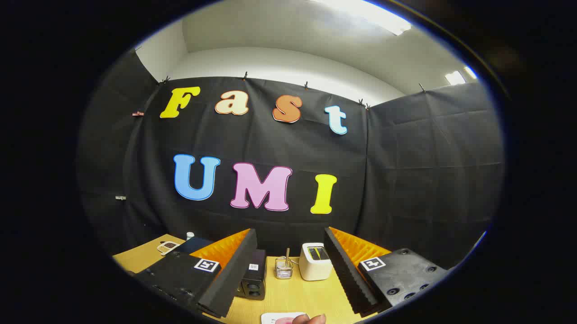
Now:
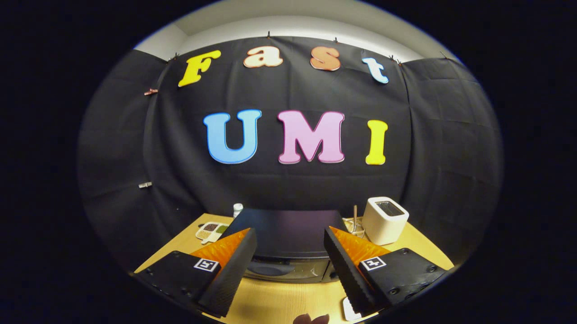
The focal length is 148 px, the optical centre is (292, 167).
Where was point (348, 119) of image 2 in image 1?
[296, 173]
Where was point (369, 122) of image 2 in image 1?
[318, 176]
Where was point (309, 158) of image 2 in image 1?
[256, 205]
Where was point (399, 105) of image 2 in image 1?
[354, 155]
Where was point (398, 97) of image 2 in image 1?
[355, 147]
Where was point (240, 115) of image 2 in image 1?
[202, 160]
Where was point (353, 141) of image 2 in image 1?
[299, 193]
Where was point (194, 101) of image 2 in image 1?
[170, 136]
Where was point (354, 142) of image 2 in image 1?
[299, 194]
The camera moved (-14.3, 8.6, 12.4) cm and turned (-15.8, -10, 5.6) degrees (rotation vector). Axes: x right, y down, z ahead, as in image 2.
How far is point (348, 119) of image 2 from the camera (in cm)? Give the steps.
In image 1: (296, 173)
Lens distortion: too large to triangulate
Depth by eye ≈ 75.3 cm
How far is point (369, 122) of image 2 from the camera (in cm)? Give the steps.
In image 1: (318, 176)
Lens distortion: too large to triangulate
Depth by eye ≈ 75.9 cm
